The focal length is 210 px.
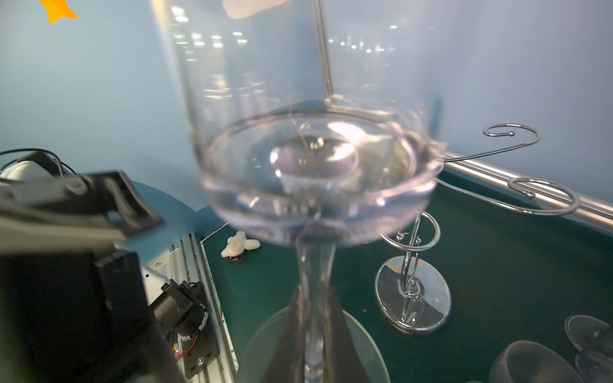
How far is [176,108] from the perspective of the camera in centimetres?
61.0

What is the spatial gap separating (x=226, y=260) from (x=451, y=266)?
1.925 feet

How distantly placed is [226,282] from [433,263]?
1.709 feet

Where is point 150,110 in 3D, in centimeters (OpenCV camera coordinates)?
(-42.6, -16.2, 57.8)

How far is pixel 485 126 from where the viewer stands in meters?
0.525

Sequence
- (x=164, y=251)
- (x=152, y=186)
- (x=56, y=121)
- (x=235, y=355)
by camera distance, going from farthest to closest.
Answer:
(x=164, y=251), (x=152, y=186), (x=56, y=121), (x=235, y=355)

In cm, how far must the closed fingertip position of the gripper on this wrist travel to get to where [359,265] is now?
46.9

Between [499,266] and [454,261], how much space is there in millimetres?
79

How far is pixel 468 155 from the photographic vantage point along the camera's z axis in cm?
58.0

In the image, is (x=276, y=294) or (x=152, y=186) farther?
(x=152, y=186)

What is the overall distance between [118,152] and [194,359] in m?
0.515

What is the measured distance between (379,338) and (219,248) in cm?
50.7

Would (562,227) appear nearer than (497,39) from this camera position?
No

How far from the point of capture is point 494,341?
363 millimetres

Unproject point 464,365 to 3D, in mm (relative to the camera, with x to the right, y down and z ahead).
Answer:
(255, 293, 352)

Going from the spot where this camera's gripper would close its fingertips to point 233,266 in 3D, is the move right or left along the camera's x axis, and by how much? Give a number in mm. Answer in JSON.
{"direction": "left", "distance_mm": 216}

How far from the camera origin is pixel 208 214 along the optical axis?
2.551 ft

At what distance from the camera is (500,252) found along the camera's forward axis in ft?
1.509

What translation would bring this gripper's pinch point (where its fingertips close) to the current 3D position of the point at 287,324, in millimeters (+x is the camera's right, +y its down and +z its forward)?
(-6, -4, -24)

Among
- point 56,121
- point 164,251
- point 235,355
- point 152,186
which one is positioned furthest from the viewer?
point 164,251

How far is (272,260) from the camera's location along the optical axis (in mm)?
596

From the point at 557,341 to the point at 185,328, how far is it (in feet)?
2.255

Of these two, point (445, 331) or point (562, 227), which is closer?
point (445, 331)

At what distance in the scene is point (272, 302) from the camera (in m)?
0.511

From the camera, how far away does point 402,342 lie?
393 millimetres

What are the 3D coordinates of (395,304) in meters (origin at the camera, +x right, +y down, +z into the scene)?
(0.172, 0.239, 0.424)

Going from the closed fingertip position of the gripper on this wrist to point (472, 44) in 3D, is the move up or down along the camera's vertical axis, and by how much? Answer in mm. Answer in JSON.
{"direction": "up", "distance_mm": 313}
